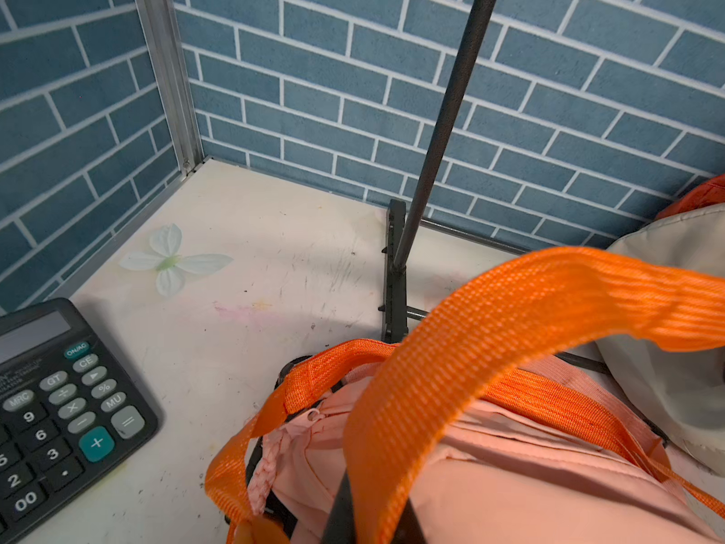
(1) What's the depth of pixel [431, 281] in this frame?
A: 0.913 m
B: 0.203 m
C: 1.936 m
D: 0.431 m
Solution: D: 0.431 m
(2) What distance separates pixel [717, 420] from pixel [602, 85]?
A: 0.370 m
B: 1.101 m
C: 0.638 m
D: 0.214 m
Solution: A: 0.370 m
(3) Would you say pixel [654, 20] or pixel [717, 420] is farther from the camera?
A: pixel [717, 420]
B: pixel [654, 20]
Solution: B: pixel [654, 20]
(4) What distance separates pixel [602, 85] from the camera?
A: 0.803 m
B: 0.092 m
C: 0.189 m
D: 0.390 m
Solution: D: 0.390 m
